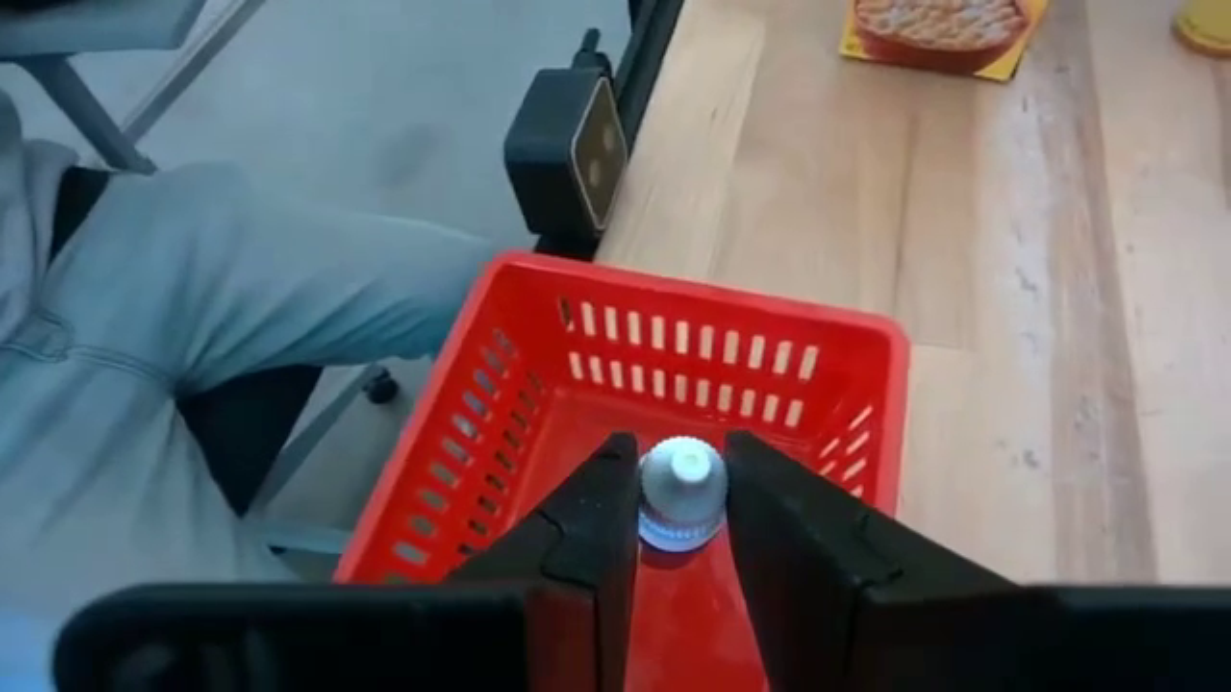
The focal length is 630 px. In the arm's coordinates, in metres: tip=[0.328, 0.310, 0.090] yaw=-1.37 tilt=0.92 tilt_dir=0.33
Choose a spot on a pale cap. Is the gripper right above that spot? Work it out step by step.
Pale cap: pixel (678, 487)
Going straight down, the gripper lands at: (680, 456)
Error right in the image ≈ 0.000 m
Error up in the image ≈ -0.009 m
Image right, in the arm's axes = (cos(yaw), sin(yaw)) = (cos(-1.37), sin(-1.37)) = (0.199, -0.980)
Image up, in the arm's axes = (-sin(yaw), cos(yaw)) = (0.980, 0.199)
Move = error right * image right + error up * image up = 0.000 * (0.199, -0.980) + (-0.009) * (0.980, 0.199) = (-0.009, -0.002) m
New position = tip + move = (0.328, 0.310) + (-0.009, -0.002) = (0.319, 0.308) m
Length of the move = sqrt((-0.009)^2 + (-0.002)^2) = 0.009 m
Lined up (within 0.02 m)? 0.009 < 0.02, so yes
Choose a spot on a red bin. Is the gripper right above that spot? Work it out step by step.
Red bin: pixel (576, 346)
Going straight down, the gripper lands at: (680, 456)
Error right in the image ≈ -0.035 m
Error up in the image ≈ 0.061 m
Image right, in the arm's axes = (cos(yaw), sin(yaw)) = (cos(-1.37), sin(-1.37)) = (0.199, -0.980)
Image up, in the arm's axes = (-sin(yaw), cos(yaw)) = (0.980, 0.199)
Move = error right * image right + error up * image up = -0.035 * (0.199, -0.980) + 0.061 * (0.980, 0.199) = (0.053, 0.046) m
New position = tip + move = (0.328, 0.310) + (0.053, 0.046) = (0.381, 0.356) m
Length of the move = sqrt(0.053^2 + 0.046^2) = 0.070 m
Lined up (within 0.02 m)? 0.070 >= 0.02, so no
